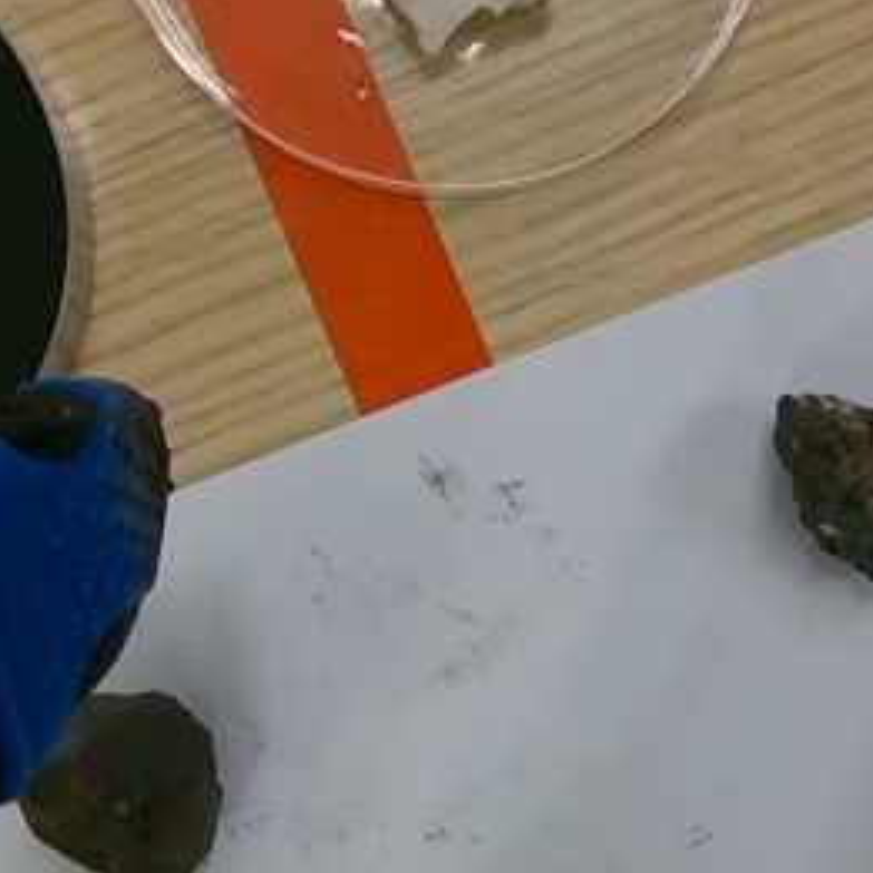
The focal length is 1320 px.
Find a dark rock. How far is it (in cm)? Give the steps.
Position in the image: (857, 463)
Endpoints: (842, 559), (862, 406)
Span in the image = √((862 - 842)² + (559 - 406)²) = 154 px
Real span ≈ 2.1 cm
Distance = focal length × real span / span in the image = 1320 × 2.1 / 154 = 18.0 cm
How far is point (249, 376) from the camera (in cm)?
18.1
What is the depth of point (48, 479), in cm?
9.4
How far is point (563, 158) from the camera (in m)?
0.185
